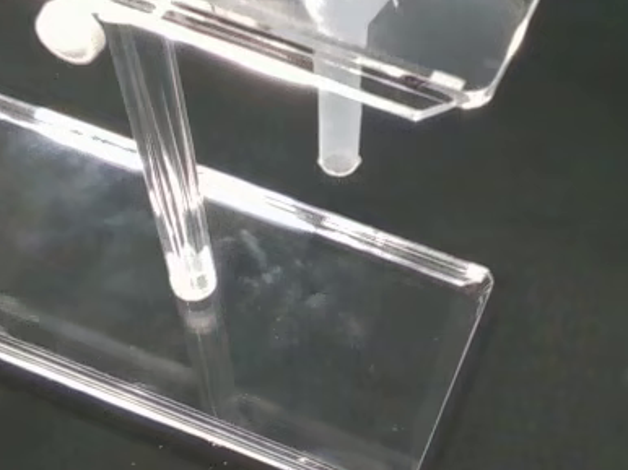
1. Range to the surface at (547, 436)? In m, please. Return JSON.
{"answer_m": 0.336}
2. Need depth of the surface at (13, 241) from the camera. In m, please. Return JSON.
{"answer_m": 0.379}
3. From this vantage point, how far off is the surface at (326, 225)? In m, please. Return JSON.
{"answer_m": 0.383}
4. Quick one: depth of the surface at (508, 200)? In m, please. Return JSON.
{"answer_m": 0.391}
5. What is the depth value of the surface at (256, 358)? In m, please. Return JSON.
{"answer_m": 0.352}
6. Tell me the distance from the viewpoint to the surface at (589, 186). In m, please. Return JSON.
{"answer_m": 0.395}
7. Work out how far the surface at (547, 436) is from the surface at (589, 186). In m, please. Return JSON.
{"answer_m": 0.111}
